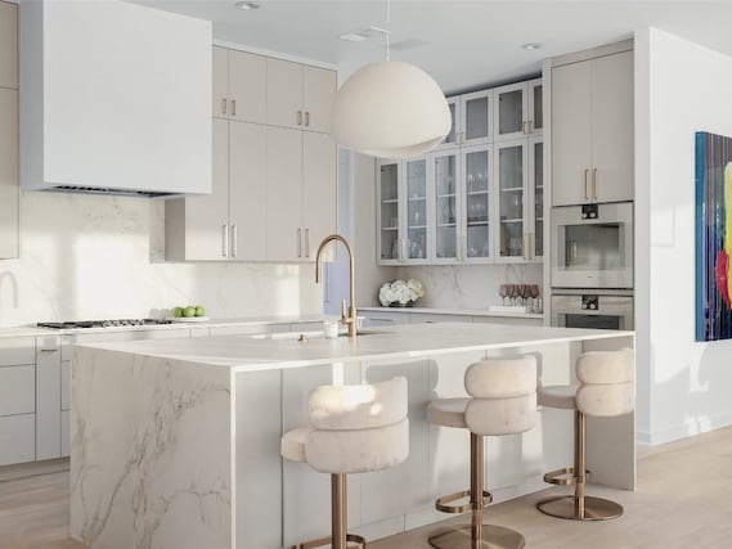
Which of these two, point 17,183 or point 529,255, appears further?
point 529,255

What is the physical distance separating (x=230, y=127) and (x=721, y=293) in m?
3.71

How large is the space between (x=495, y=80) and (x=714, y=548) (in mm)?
4380

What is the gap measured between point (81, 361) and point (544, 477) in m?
2.26

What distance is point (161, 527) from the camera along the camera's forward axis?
10.1ft

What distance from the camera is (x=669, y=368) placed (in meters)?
5.83

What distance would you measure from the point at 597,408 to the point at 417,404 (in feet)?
2.69

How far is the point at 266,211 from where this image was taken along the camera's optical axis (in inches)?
244

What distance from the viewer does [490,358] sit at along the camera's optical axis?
4164mm

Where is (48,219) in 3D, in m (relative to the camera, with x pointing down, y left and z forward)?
(-0.35, 2.00, 5.39)

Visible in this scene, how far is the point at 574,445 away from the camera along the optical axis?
14.1ft

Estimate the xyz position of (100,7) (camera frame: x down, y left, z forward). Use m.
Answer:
(-1.56, 1.55, 5.00)

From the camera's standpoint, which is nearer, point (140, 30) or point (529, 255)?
point (140, 30)

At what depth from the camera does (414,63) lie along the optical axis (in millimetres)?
6499

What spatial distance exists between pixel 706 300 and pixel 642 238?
800 mm

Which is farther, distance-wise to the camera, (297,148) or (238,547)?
(297,148)

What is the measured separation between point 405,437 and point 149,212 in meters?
3.49

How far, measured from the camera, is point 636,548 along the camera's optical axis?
3547mm

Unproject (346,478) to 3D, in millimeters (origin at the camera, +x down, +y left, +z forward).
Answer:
(788, 74, 3302)

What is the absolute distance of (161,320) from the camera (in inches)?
222

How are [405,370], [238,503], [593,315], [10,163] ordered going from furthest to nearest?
[593,315] > [10,163] > [405,370] > [238,503]

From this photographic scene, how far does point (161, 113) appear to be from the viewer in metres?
5.28

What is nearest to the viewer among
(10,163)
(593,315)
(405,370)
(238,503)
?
(238,503)
